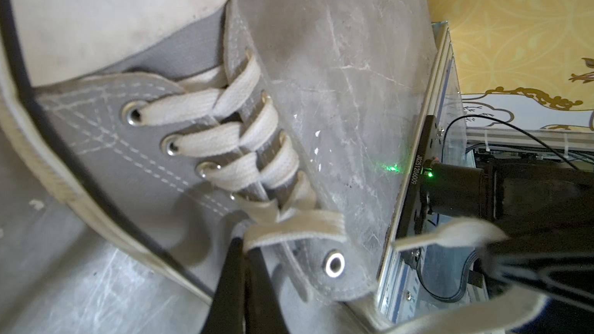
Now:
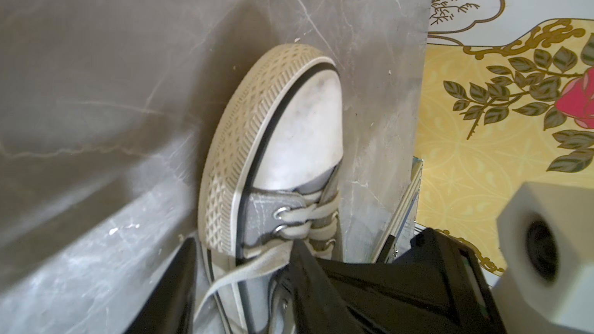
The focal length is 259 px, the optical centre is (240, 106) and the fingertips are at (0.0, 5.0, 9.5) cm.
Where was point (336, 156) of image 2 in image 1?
out of view
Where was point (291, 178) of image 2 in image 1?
[95, 49]
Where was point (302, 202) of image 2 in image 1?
[168, 87]
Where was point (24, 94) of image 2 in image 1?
out of view
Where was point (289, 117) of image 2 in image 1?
out of view
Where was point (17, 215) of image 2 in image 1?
out of view
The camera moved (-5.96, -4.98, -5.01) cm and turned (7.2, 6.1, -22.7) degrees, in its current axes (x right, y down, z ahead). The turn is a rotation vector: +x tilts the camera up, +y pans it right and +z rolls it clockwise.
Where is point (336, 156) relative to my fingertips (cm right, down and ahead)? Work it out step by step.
Same point in image 1: out of view, so can't triangulate
Depth by eye ≈ 13.6 cm
Right of the camera ≈ 5.0 cm
Down from the camera ≈ 2.4 cm
From the fingertips = (right, down, depth) - fingertips = (5.0, 2.4, 13.6) - (0.0, 5.0, 9.5) = (5.0, -2.6, 4.1) cm
Between the fingers? no
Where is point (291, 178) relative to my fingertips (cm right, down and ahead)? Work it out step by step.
Same point in image 1: (95, 49)
Lens distortion: small
Without the rotation = (95, 49) rotated by (-7.2, -6.1, 22.7) degrees = (92, 21)
Shift in x = 92 - 291 = -199 px
Pixels from centre = 92 - 240 = -148 px
Depth = (focal length × move right - pixels from centre × move ahead) / shift = (259 × (-5.96) - (-148) × (-5.01)) / (-199) = (-1543.64 - 741.48) / (-199) = -2285.12 / (-199) = 11.5 cm
Right of the camera ≈ 2.3 cm
Down from the camera ≈ 3.0 cm
From the fingertips = (right, down, depth) - fingertips = (2.3, 3.0, 11.5) - (0.0, 5.0, 9.5) = (2.3, -2.0, 2.0) cm
Between the fingers? no
